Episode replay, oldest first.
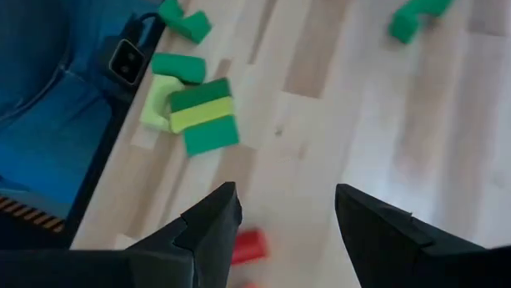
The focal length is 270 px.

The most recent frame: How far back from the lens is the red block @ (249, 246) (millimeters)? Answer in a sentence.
The red block @ (249, 246) sits 252 mm from the camera.

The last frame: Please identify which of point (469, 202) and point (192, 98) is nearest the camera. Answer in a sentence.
Measured from the camera, the closer of point (469, 202) and point (192, 98) is point (469, 202).

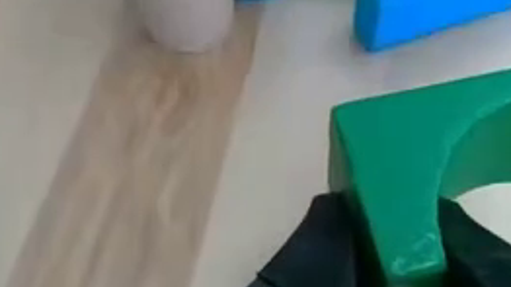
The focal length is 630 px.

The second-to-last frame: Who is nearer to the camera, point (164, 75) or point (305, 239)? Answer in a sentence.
Checking point (164, 75) against point (305, 239), the one with less depth is point (305, 239).

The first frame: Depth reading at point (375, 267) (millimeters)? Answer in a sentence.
The distance between the camera and point (375, 267) comes out to 73 mm.

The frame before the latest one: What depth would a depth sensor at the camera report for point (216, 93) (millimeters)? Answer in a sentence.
From the lens, point (216, 93) is about 317 mm away.

